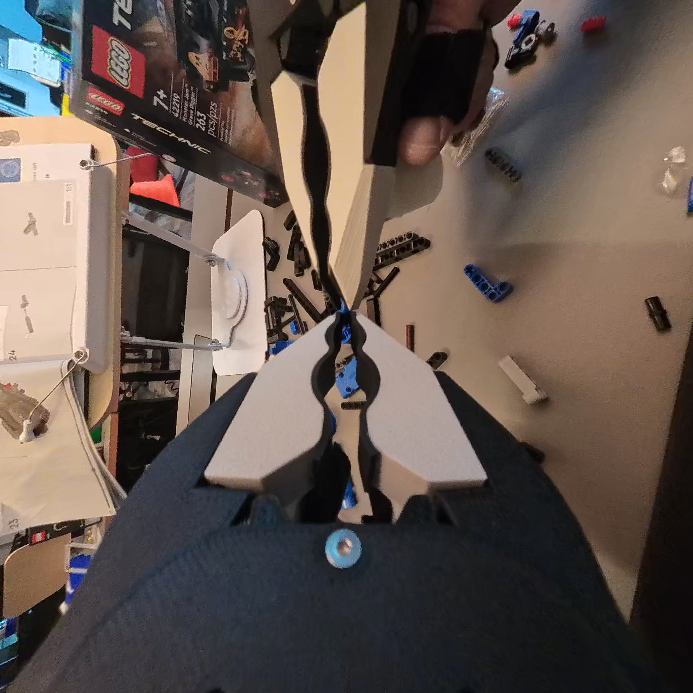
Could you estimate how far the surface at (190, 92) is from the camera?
23.6cm
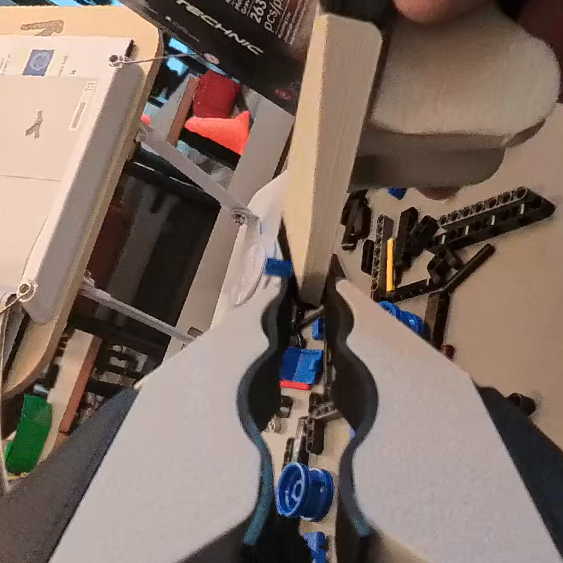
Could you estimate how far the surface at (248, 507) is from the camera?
7.0cm
